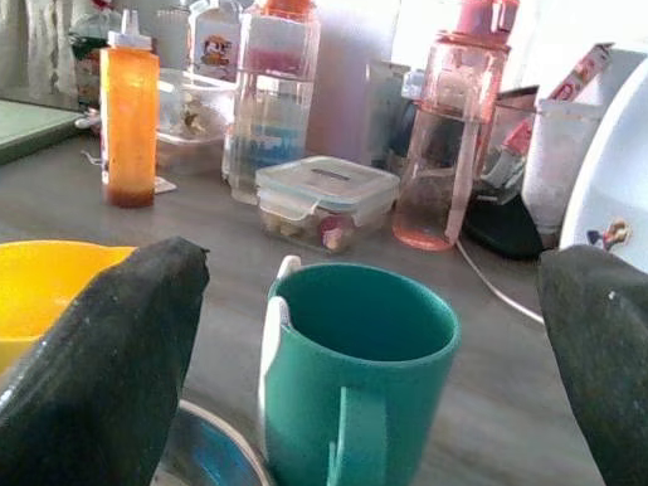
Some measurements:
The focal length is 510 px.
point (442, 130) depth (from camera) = 51.2 centimetres
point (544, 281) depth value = 9.3 centimetres
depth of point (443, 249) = 54.1 centimetres
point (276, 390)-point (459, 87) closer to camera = point (276, 390)
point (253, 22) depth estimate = 53.8 centimetres
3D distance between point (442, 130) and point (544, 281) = 44.3 centimetres
